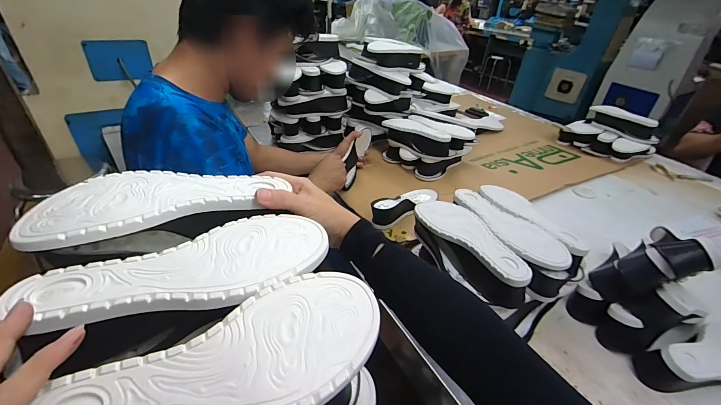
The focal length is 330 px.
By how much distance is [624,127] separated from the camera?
45.96 inches

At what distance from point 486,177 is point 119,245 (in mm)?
1006

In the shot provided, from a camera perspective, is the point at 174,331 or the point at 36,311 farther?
the point at 174,331

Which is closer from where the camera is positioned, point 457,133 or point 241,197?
point 241,197

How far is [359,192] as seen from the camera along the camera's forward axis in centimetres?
92.7

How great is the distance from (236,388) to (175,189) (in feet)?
0.652

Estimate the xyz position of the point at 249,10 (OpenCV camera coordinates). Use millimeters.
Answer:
(-192, -332, 563)

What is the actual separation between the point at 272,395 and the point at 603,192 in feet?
3.683

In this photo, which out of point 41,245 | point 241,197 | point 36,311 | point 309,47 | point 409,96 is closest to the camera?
point 36,311

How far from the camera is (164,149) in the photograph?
50.3 cm

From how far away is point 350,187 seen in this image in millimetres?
953

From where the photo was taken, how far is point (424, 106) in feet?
4.808

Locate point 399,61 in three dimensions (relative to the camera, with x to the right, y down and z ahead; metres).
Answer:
(0.126, -0.459, 1.059)

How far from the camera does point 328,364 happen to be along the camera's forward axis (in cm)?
21.1

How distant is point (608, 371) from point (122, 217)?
0.697m

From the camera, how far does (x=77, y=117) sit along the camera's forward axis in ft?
4.129

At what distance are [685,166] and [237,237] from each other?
5.311 ft

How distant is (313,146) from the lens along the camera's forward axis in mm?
1131

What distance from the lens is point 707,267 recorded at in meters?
0.489

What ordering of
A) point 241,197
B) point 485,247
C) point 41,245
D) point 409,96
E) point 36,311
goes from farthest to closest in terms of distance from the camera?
1. point 409,96
2. point 485,247
3. point 241,197
4. point 41,245
5. point 36,311

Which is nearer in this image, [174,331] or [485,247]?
[174,331]

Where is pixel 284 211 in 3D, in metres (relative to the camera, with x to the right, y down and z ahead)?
(-0.078, 0.009, 0.335)

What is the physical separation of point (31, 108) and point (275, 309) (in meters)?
1.545
